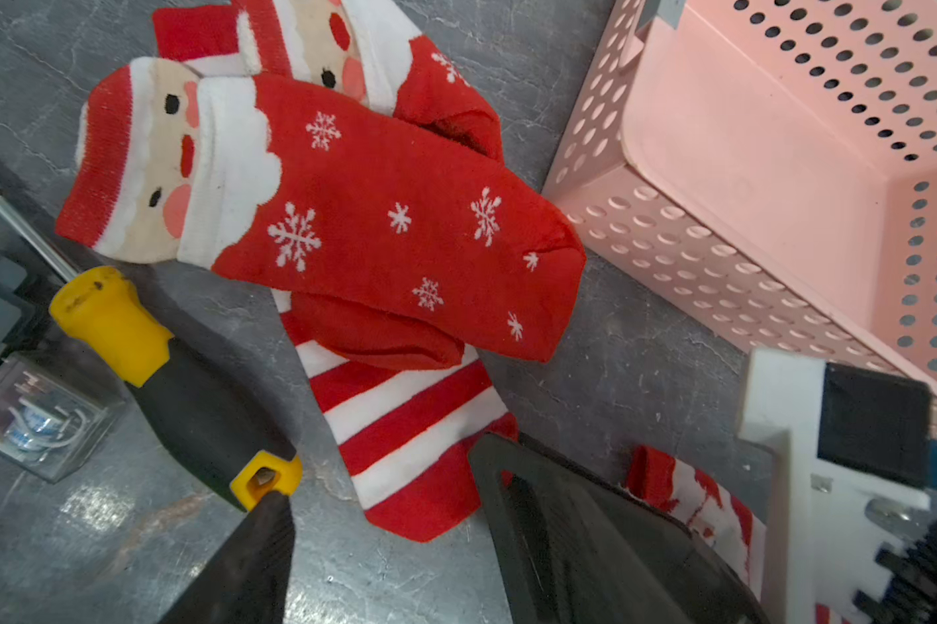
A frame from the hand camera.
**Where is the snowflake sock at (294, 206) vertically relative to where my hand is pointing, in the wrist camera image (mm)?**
Go 29 millimetres up.

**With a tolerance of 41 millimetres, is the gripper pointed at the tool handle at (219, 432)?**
no

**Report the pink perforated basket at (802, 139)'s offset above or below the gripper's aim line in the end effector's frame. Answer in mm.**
Estimate: 20 millimetres up.

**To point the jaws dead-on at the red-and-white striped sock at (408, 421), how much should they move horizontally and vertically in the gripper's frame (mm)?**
You'd move 4 millimetres left and 61 millimetres down.

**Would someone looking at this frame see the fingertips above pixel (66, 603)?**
Yes.

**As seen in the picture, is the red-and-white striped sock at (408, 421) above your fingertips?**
Yes.

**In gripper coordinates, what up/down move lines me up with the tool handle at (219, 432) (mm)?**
Shift 32 millimetres down.

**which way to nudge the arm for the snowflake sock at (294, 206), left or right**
It's left for the snowflake sock at (294, 206).

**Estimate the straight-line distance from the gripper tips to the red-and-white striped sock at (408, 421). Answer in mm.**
107 millimetres in a straight line.

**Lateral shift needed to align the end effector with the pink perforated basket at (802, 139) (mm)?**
That's 277 millimetres right.

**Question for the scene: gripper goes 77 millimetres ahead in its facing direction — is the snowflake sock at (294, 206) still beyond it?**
yes

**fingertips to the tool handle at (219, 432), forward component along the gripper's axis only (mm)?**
About 54 millimetres, forward only.

